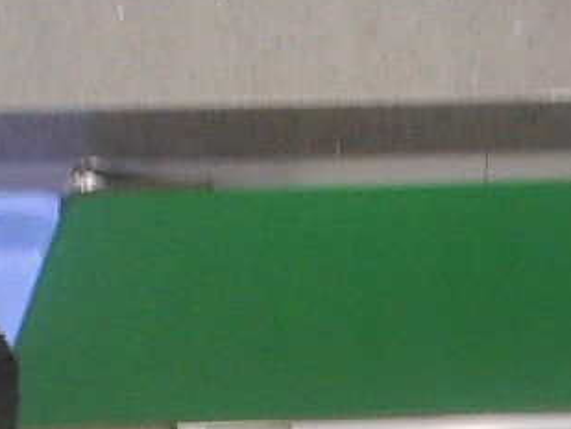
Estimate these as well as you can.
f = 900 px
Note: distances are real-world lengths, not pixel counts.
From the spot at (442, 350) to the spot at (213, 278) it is 114 mm.
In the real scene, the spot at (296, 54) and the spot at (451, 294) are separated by 194 mm, point to point.
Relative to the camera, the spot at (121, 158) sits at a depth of 529 mm.
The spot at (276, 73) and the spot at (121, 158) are 102 mm apart.
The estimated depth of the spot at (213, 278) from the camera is 436 mm.
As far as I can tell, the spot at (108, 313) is 423 mm from the camera.
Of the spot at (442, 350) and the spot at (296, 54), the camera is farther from the spot at (296, 54).
